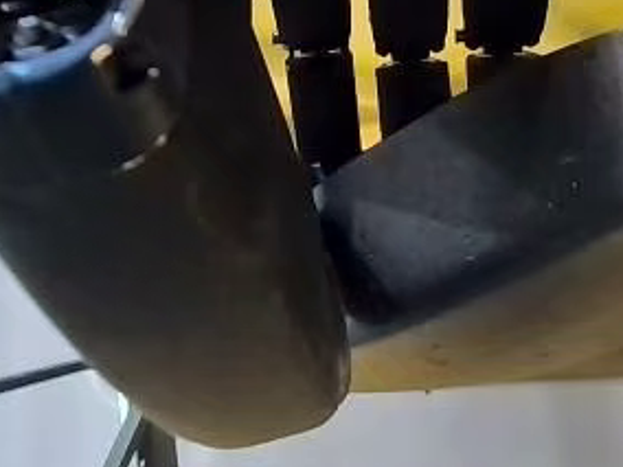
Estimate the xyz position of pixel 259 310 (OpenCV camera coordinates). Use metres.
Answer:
(-0.006, 0.009, 0.082)

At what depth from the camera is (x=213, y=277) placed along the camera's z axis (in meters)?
0.076

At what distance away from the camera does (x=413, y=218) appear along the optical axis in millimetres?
98

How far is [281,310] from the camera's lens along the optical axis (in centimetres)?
8.3

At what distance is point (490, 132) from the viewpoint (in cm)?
9.4

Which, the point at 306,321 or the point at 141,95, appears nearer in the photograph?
the point at 141,95

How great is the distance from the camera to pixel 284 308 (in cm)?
8.4

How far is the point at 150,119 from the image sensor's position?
6.1 cm

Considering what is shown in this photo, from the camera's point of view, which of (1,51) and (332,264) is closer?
(1,51)

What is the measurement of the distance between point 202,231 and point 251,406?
0.032m

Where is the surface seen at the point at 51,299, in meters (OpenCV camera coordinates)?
(-0.029, 0.007, 0.077)

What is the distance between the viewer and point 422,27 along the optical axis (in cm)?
12.0

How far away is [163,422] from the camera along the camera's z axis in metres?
0.095

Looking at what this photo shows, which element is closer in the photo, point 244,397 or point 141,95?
point 141,95

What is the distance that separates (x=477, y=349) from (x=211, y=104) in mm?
55

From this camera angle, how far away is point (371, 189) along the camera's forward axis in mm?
105

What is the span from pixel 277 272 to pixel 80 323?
0.91 inches

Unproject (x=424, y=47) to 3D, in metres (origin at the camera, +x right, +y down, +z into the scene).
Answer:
(0.022, -0.036, 0.123)

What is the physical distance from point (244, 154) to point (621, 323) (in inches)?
2.27

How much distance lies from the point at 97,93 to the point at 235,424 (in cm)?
5.5
